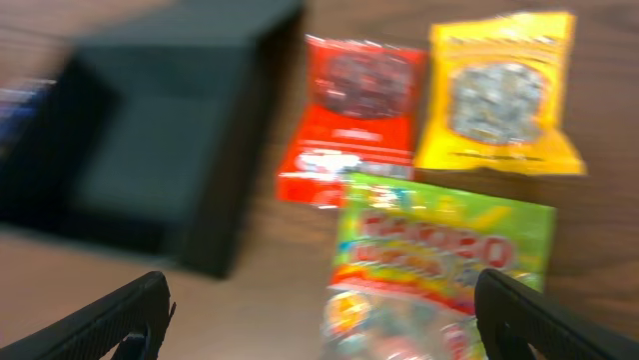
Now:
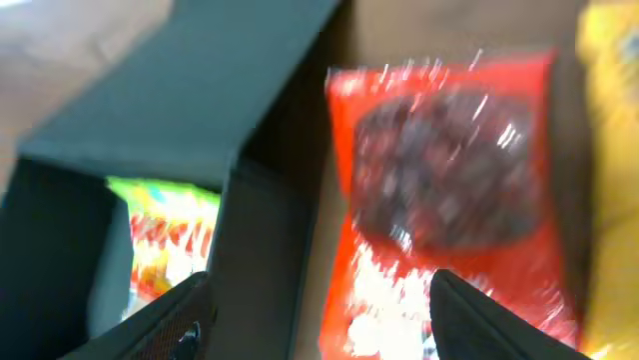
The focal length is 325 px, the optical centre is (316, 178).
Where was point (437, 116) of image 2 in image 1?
[368, 65]
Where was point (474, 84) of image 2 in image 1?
[388, 55]
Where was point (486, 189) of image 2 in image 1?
[387, 96]
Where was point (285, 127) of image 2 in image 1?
[271, 71]
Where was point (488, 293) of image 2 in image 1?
[384, 139]
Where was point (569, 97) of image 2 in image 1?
[428, 74]
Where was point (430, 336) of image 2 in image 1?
[354, 161]
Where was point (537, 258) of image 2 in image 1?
[407, 126]
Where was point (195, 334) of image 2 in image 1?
on the gripper
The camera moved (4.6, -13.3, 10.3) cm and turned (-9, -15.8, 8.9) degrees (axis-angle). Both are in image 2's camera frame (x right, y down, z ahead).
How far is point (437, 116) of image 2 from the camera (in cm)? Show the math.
Same point in image 1: (368, 65)
Lens distortion: small
Corrected for the turn = (368, 65) rotated by (9, 15.8, -8.9) degrees = (448, -25)
Parallax in y = -25 − 116 = -141 px
Pixels from centre = -25 − 178 = -203 px
Depth = (focal length × move down − pixels from centre × move ahead) / parallax = (325 × (-13.3) − (-203) × 10.3) / (-141) = (-4322.5 − (-2090.9)) / (-141) = -2231.6 / (-141) = 15.8 cm
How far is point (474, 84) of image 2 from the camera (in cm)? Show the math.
Same point in image 1: (388, 55)
Lens distortion: small
Corrected for the turn = (388, 55) rotated by (9, 15.8, -8.9) degrees = (472, -44)
Parallax in y = -44 − 84 = -128 px
Pixels from centre = -44 − 178 = -222 px
Depth = (focal length × move down − pixels from centre × move ahead) / parallax = (325 × (-13.3) − (-222) × 10.3) / (-128) = (-4322.5 − (-2286.6)) / (-128) = -2035.9 / (-128) = 15.9 cm
